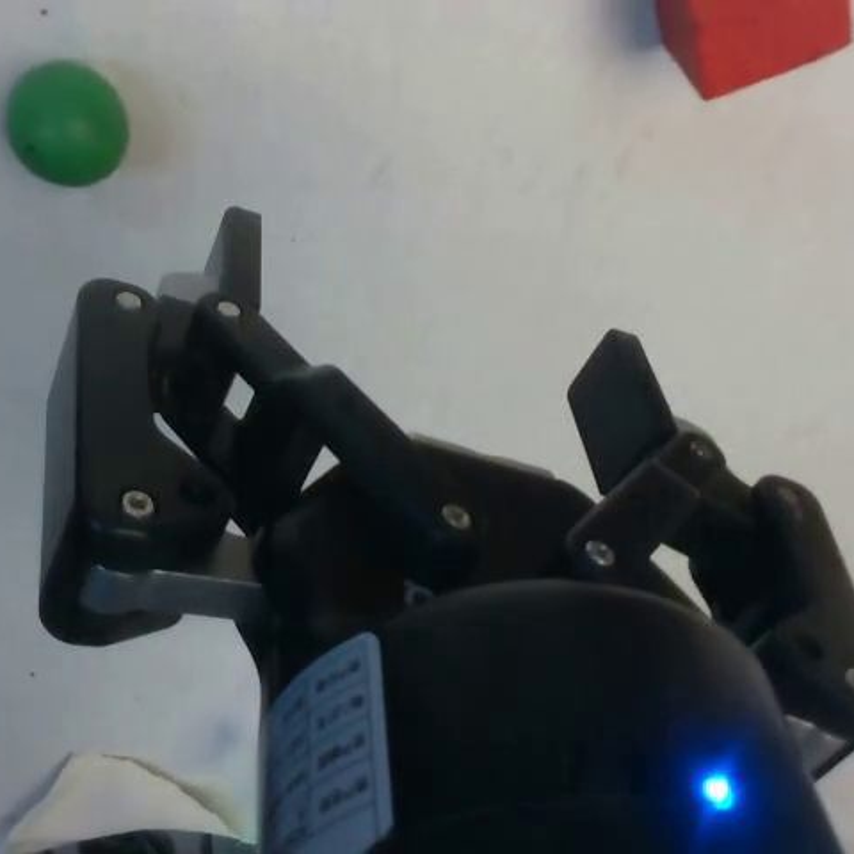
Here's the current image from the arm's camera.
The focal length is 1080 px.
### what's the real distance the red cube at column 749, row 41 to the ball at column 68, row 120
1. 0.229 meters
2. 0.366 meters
1

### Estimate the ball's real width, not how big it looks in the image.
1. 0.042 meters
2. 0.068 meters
1

